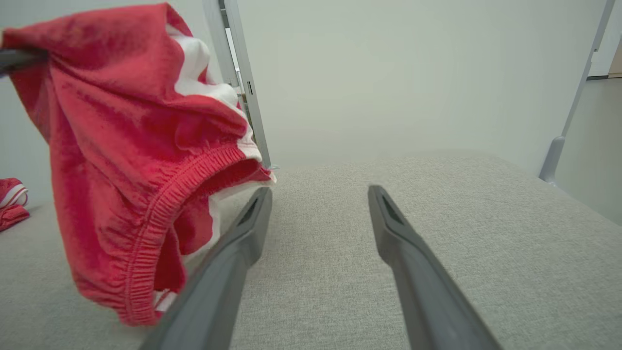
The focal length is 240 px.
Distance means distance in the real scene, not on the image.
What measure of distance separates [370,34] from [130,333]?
0.716 m

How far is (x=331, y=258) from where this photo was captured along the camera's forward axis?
0.820 feet

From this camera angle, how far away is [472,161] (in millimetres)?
417

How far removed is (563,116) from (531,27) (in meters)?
0.322

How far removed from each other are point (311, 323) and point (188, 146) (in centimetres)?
17.1

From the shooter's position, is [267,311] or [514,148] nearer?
[267,311]

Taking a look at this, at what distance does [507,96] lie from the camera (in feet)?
2.264

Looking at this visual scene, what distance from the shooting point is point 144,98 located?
6.08 inches

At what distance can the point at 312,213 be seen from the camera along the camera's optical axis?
316mm

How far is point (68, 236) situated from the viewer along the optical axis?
16.1cm

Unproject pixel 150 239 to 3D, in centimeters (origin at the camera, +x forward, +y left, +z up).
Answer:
(16.3, 11.0, -4.6)

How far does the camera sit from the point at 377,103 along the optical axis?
0.696 metres

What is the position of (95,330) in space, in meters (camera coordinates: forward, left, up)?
(0.204, 0.193, -0.142)

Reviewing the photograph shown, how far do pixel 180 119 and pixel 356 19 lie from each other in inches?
23.20

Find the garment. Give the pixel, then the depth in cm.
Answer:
(131, 160), 15.8 cm

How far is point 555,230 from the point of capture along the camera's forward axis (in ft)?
0.840

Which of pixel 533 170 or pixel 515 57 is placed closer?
pixel 515 57

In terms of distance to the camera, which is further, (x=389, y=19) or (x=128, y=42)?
(x=389, y=19)
